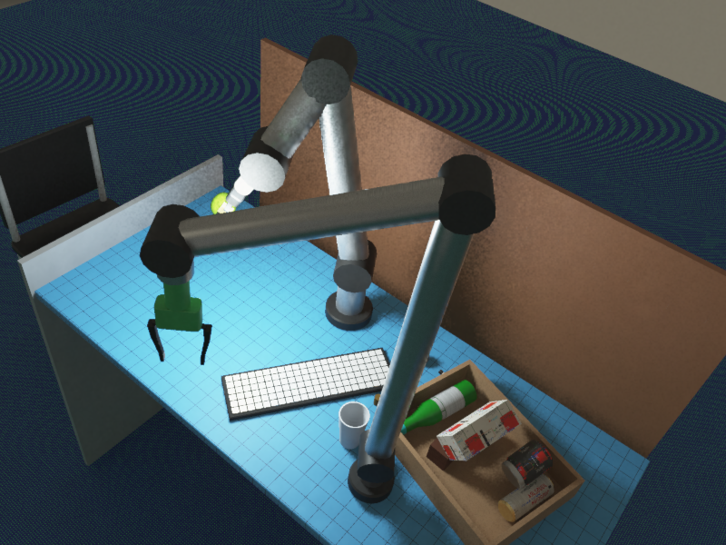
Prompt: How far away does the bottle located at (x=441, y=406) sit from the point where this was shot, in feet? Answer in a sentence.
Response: Its depth is about 5.5 ft.

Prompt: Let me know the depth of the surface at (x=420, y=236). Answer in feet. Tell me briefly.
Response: Roughly 6.9 ft.

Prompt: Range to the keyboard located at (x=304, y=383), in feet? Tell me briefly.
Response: Somewhere near 5.7 ft.

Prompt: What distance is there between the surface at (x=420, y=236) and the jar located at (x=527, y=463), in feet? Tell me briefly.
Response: Close to 2.7 ft.

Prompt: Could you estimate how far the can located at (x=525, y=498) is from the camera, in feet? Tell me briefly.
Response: Around 5.0 ft.

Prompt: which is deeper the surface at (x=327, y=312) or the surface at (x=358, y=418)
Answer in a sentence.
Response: The farther one is the surface at (x=327, y=312).

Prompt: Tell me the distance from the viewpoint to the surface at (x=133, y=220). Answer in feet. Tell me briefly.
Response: Roughly 6.7 ft from the viewpoint.

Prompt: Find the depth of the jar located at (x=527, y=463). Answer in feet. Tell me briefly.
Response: Depth: 5.0 ft.

